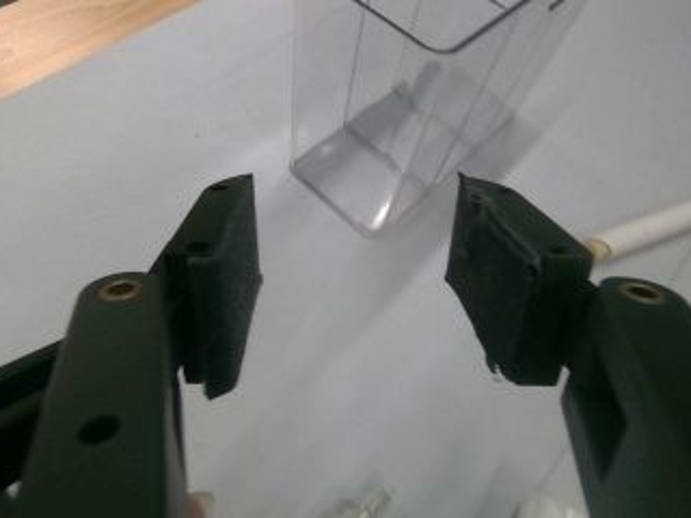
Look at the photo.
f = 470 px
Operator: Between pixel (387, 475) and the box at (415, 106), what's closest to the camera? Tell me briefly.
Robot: It looks like the box at (415, 106) is nearer.
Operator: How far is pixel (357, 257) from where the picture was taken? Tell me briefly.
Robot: Roughly 21.1 centimetres from the viewpoint.
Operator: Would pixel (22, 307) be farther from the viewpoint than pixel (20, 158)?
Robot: No.
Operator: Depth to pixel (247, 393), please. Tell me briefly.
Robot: Roughly 17.6 centimetres from the viewpoint.
